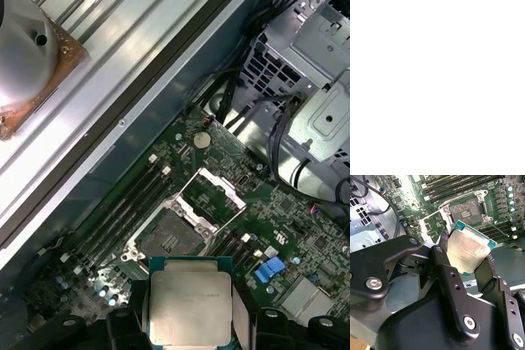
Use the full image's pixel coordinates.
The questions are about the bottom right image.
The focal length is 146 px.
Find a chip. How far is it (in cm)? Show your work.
Pixel: (471, 249)
Opposite edges: (448, 238), (483, 260)
Size in pixels = √((483 - 448)² + (260 - 238)²) = 41 px
Actual size ≈ 4.3 cm
Distance from the camera = focal length · actual size / size in pixels = 146 · 4.3 / 41 = 15.3 cm
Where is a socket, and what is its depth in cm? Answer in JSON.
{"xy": [466, 211], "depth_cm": 30.0}
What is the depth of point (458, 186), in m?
0.273
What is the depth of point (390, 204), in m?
0.289
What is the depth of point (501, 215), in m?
0.299
